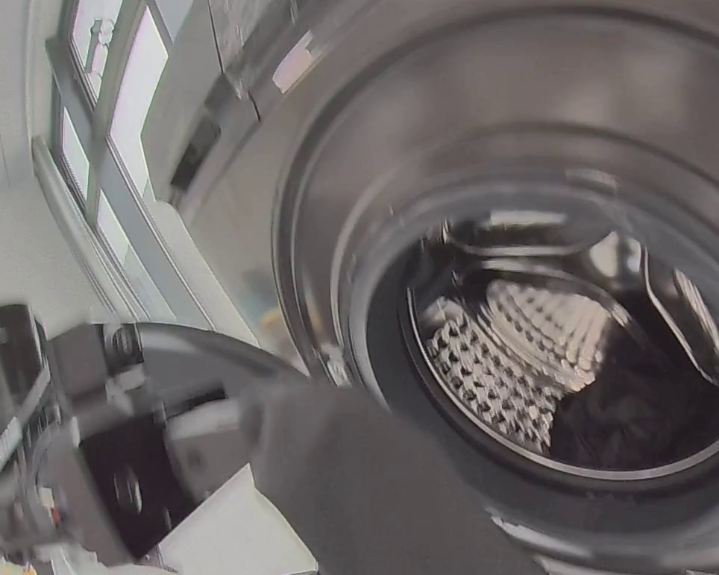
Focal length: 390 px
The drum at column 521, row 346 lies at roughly 56 centimeters from the camera.
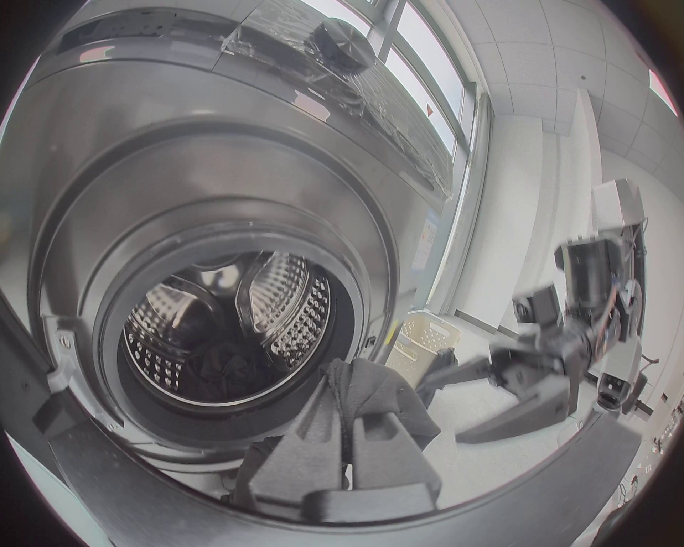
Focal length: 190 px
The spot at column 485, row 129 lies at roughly 145 centimeters from the camera.
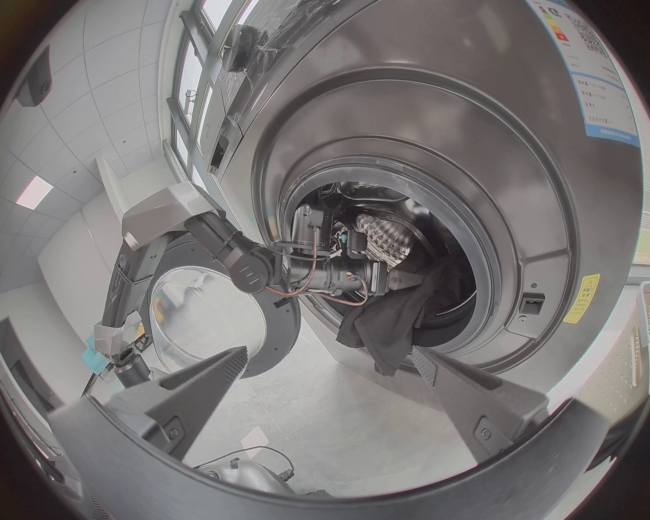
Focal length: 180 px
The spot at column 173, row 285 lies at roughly 32 centimeters from the camera.
